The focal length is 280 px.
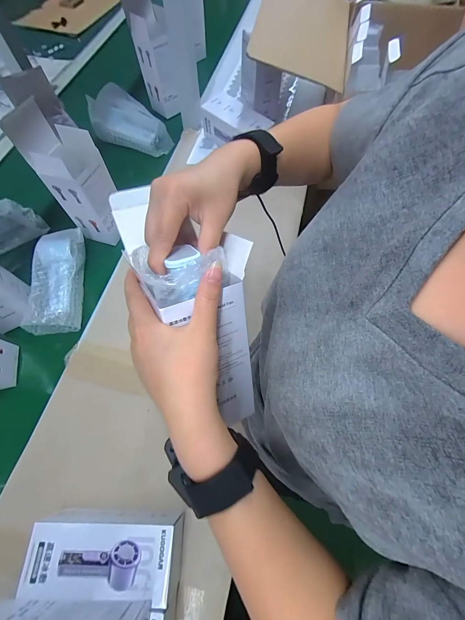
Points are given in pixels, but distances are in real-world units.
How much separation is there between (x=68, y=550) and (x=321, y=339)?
1.224 feet

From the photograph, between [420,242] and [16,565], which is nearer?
[420,242]

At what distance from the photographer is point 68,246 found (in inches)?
20.17

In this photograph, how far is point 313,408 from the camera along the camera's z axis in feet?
0.525

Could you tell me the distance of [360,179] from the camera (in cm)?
19.8

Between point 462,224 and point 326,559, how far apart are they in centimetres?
22.0

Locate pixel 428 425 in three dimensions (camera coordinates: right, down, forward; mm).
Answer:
(88, 52, 123)

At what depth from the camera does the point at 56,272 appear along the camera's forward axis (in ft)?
1.620

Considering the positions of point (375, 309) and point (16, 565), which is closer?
point (375, 309)

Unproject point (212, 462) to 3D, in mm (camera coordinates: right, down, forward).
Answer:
(-13, 98, 177)

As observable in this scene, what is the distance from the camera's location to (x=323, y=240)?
0.676 feet

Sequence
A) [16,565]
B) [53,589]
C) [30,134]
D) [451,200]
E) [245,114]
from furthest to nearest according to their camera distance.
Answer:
1. [245,114]
2. [30,134]
3. [16,565]
4. [53,589]
5. [451,200]

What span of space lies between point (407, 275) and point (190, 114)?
1011 mm

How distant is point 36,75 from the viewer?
1.469 ft

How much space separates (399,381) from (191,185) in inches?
7.53

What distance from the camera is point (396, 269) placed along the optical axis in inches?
6.29

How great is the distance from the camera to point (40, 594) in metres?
0.290

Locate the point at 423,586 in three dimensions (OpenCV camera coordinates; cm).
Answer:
(9.5, 13.7, 13.6)

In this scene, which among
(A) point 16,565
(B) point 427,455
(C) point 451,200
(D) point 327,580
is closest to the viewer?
(B) point 427,455

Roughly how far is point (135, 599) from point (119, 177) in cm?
76.9

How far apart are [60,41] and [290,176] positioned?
1159 mm

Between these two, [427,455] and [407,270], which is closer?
[427,455]

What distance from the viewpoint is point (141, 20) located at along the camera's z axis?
588 millimetres
